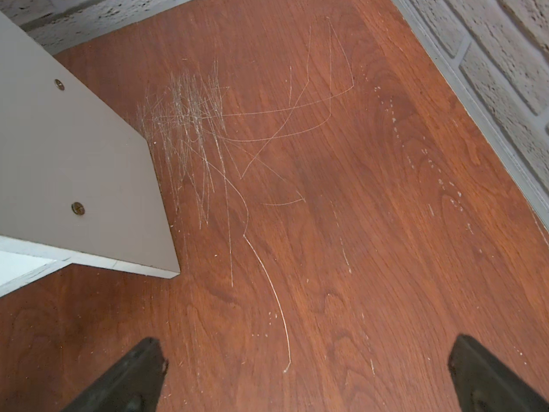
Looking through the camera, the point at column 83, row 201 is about 20.2 centimeters away.
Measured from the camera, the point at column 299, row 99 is 31.9 centimeters away.
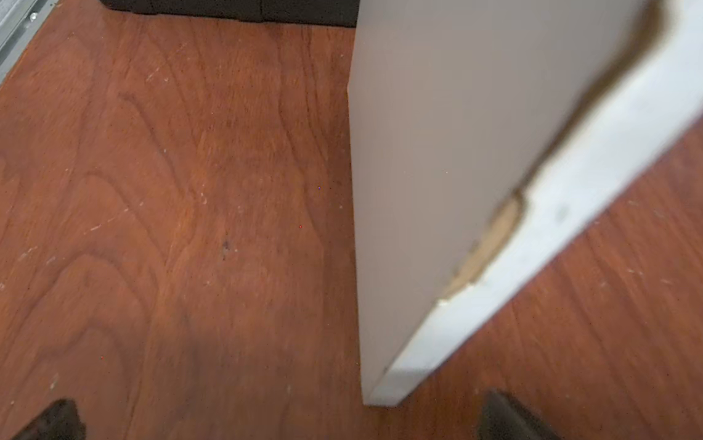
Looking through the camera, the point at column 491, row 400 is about 10.5 centimeters away.
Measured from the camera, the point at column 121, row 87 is 21.3 centimeters away.
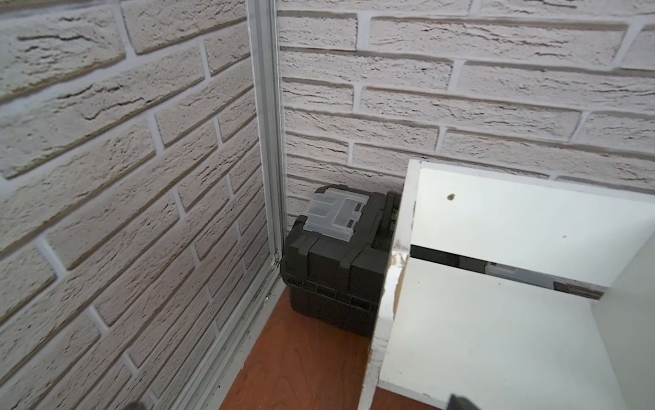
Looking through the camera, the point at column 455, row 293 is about 32.3 centimeters away.
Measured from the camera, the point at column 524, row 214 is 28.8 centimeters away.
